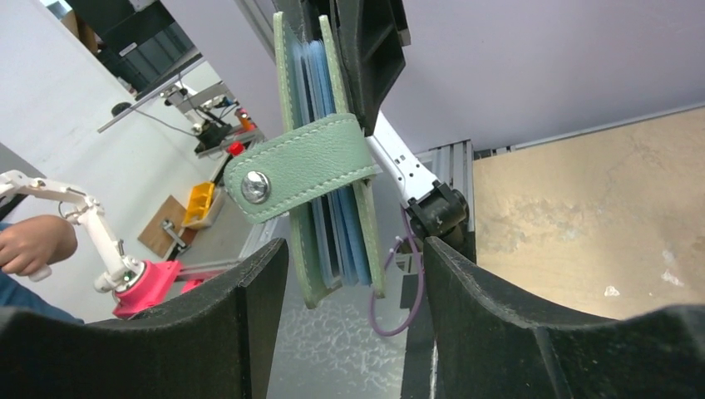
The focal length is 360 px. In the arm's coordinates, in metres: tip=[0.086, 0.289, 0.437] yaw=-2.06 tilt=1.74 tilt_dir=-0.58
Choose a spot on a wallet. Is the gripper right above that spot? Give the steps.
Wallet: at (366, 224)
Spot straight below the gripper: below the image
Error right in the image ≈ 0.016 m
Error up in the image ≈ -0.017 m, after correcting for the viewing angle (in raw pixels, the point is above the landing spot)
Image right, in the arm's axes = (cos(yaw), sin(yaw)) = (cos(-2.06), sin(-2.06)) = (-0.470, -0.883)
Image up, in the arm's axes = (-sin(yaw), cos(yaw)) = (0.883, -0.470)
Move = error right × image right + error up × image up = 0.016 × (-0.470, -0.883) + (-0.017) × (0.883, -0.470) = (-0.023, -0.006) m
Goal = tip + move = (0.086, 0.289) + (-0.023, -0.006) = (0.063, 0.283) m
Length of the move = √((-0.023)² + (-0.006)²) = 0.024 m
Lined up (within 0.02 m)? 0.024 ≥ 0.02, so no
